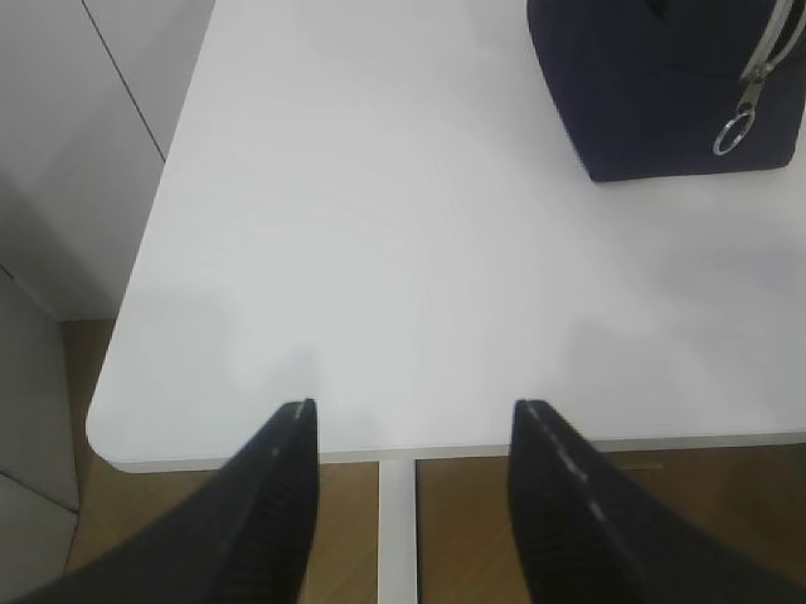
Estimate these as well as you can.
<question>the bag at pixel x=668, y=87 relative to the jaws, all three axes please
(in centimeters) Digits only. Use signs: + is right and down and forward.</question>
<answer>(13.7, -5.3, 24.9)</answer>
